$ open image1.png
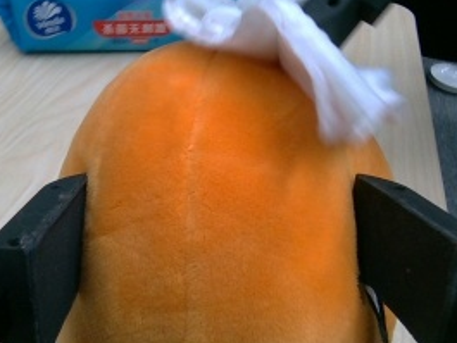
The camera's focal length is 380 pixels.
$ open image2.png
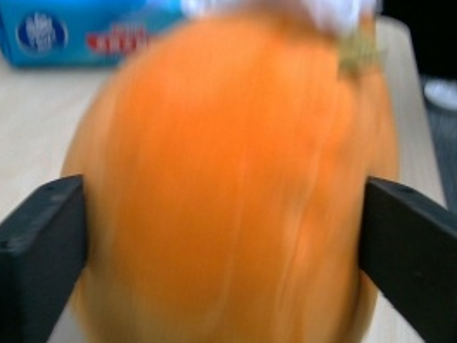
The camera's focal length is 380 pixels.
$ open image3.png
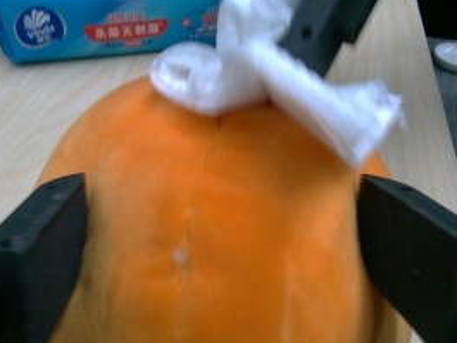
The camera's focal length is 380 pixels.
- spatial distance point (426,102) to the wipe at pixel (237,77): 9.0 inches
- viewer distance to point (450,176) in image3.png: 9.0 inches
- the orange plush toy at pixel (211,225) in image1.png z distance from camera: 2.9 inches
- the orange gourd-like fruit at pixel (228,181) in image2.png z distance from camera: 3.0 inches
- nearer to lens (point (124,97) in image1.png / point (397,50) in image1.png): point (124,97) in image1.png
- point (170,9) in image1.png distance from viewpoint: 3.8 inches
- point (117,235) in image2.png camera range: 3.2 inches
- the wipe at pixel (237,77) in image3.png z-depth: 3.5 inches
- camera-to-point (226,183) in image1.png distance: 2.9 inches
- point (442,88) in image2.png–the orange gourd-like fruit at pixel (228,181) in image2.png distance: 67.0 inches
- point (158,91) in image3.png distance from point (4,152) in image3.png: 6.8 inches
